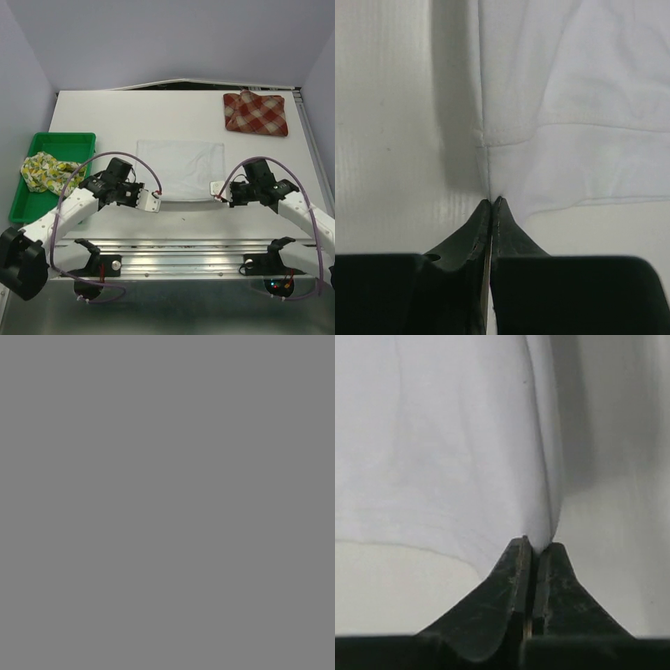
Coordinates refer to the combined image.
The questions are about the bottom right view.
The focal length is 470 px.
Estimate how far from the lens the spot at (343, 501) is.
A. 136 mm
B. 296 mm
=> B
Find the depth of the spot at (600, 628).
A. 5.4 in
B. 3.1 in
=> B
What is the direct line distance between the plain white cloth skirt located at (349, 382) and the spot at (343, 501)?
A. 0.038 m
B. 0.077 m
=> B
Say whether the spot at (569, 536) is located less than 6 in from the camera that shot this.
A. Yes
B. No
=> B
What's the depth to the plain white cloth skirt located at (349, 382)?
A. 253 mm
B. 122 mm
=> A
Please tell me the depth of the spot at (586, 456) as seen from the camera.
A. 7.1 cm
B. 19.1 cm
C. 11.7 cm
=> B
